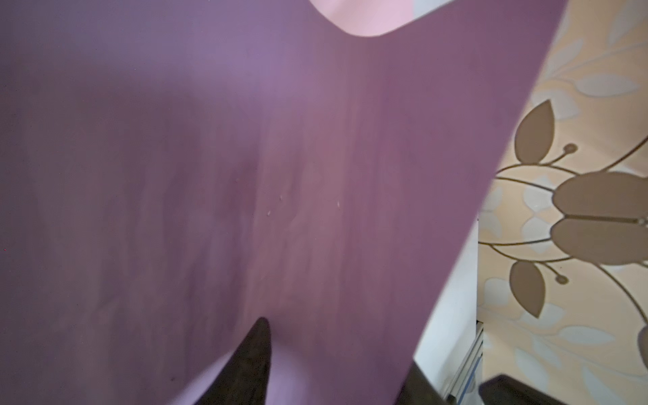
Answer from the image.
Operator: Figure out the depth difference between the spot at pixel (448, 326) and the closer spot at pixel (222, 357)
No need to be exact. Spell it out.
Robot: twenty-five centimetres
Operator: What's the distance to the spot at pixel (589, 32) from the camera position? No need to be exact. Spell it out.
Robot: thirty-eight centimetres
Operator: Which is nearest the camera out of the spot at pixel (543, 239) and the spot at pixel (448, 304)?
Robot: the spot at pixel (448, 304)
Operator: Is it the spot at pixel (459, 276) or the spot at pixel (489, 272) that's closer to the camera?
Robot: the spot at pixel (459, 276)
